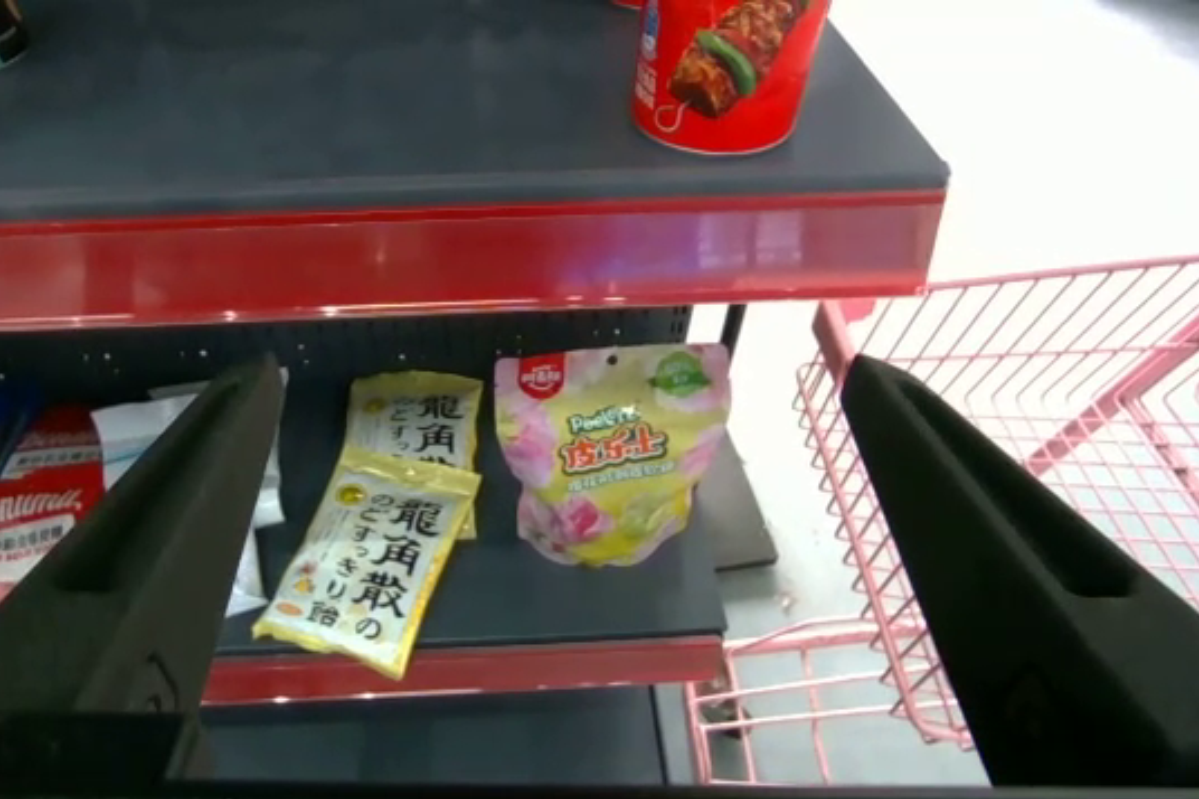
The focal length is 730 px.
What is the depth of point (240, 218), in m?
0.265
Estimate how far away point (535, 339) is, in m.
0.761
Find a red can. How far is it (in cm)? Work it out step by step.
Location: (725, 48)
Edges: (636, 77), (806, 77)
Size in the image = 806 - 636 = 170 px
Actual size ~ 6.3 cm
Depth = focal length * actual size / size in the image = 730 * 6.3 / 170 = 27.1 cm
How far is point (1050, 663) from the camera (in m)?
0.076
